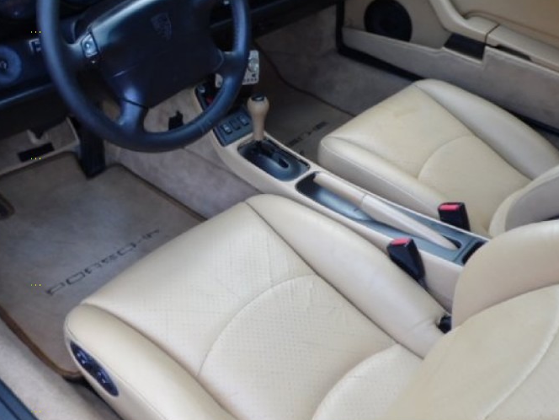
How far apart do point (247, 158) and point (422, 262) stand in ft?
1.82

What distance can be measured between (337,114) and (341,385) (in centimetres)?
152

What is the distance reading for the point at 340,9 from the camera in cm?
254

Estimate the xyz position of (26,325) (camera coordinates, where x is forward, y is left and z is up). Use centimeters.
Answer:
(171, 62, -28)

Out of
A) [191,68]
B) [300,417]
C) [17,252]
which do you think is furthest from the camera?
[17,252]

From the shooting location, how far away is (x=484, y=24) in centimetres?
217

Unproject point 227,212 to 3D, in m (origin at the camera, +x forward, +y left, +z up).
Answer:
(1.50, 0.11, -0.01)

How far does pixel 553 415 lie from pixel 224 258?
790 mm

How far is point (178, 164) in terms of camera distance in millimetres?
2013

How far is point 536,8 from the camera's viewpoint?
2050 mm

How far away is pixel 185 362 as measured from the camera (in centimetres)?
121

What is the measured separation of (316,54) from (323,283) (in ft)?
4.83

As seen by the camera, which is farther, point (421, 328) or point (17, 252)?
point (17, 252)

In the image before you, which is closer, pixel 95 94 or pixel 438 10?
pixel 95 94

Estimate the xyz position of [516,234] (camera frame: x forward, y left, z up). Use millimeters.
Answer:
(1026, -357, -37)

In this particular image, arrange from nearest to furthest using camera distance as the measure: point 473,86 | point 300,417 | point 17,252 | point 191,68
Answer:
1. point 300,417
2. point 191,68
3. point 17,252
4. point 473,86

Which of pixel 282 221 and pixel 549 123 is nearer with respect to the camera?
pixel 282 221

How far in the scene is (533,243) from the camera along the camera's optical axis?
99 cm

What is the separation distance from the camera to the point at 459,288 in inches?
44.0

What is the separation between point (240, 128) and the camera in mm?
1781

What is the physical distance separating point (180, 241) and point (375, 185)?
0.52m

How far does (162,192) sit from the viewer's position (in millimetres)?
2136

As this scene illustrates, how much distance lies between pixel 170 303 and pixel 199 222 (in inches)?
31.1
